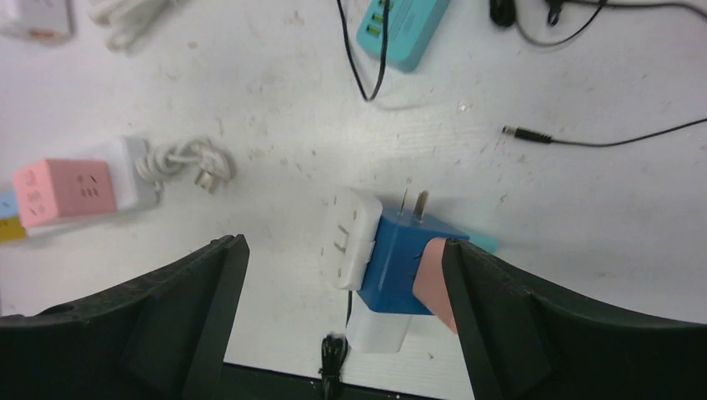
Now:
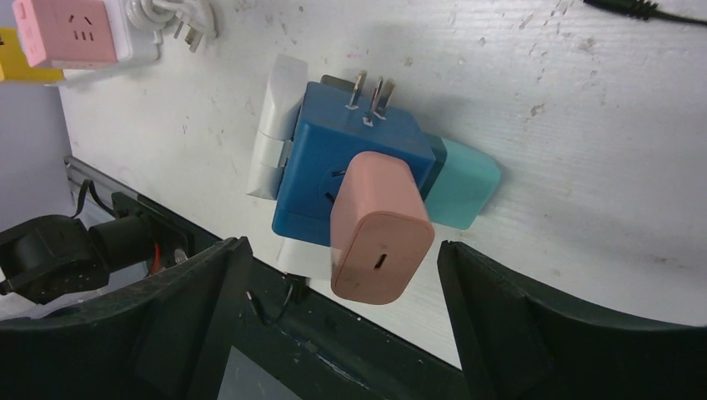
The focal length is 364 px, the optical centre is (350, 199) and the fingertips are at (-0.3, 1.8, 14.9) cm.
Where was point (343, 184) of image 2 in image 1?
[422, 263]
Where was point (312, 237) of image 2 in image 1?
[399, 309]
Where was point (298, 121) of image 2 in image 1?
[381, 226]
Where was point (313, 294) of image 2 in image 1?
[348, 388]
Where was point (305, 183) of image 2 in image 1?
[395, 268]
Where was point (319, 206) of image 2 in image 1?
[404, 284]
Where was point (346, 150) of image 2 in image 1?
[421, 239]
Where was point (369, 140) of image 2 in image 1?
[433, 230]
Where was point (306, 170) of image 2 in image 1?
[396, 258]
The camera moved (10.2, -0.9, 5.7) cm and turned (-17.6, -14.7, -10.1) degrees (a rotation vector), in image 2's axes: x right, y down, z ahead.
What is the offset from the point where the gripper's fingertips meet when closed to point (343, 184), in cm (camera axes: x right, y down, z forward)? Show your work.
Same point in image 1: (422, 263)
Lens distortion: small
Corrected for the turn = (422, 263) rotated by (17.6, 14.7, 10.1) degrees = (522, 172)
Disparity in x = 522 - 343 = 179 px
Pixels from centre = 522 - 350 = 172 px
Depth = (focal length × move right - pixels from centre × move ahead) / disparity = (364 × 10.2 - 172 × 5.7) / 179 = (3712.8 - 980.4) / 179 = 2732.4 / 179 = 15.3 cm
Right of the camera = (x - centre x) × depth / focal length = (343 - 350) × 15.3 / 364 = -0.3 cm
Down from the camera = (y - centre y) × depth / focal length = (184 - 199) × 15.3 / 364 = -0.6 cm
Offset = (right, down, depth) - fingertips = (-0.3, -0.6, 15.3) - (-0.3, 1.8, 14.9) = (0.0, -2.4, 0.4) cm
Between the fingers? no
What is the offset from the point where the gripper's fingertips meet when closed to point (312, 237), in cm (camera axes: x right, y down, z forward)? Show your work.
Same point in image 1: (399, 309)
Lens distortion: small
Corrected for the turn = (399, 309) rotated by (17.6, 14.7, 10.1) degrees = (484, 212)
Disparity in x = 484 - 312 = 172 px
Pixels from centre = 484 - 350 = 134 px
Depth = (focal length × move right - pixels from centre × move ahead) / disparity = (364 × 10.2 - 134 × 5.7) / 172 = (3712.8 - 763.8) / 172 = 2949 / 172 = 17.1 cm
Right of the camera = (x - centre x) × depth / focal length = (312 - 350) × 17.1 / 364 = -1.8 cm
Down from the camera = (y - centre y) × depth / focal length = (237 - 199) × 17.1 / 364 = 1.8 cm
Offset = (right, down, depth) - fingertips = (-1.8, 1.8, 17.1) - (-0.3, 1.8, 14.9) = (-1.5, 0.0, 2.2) cm
Between the fingers? maybe
